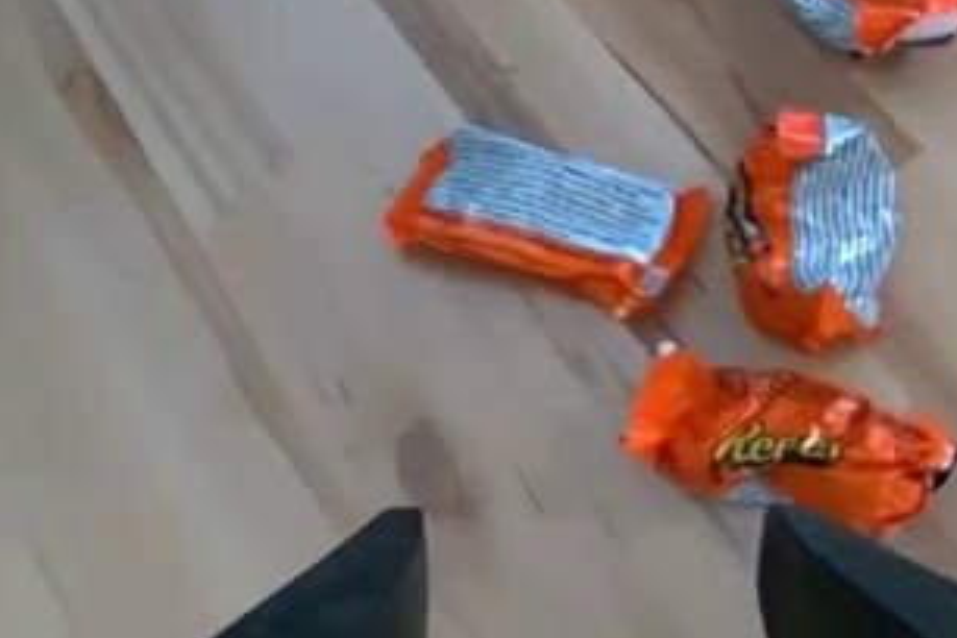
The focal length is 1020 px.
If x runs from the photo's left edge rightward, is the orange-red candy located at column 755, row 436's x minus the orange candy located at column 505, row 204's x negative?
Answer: No
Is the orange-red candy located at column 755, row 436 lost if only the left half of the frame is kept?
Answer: Yes
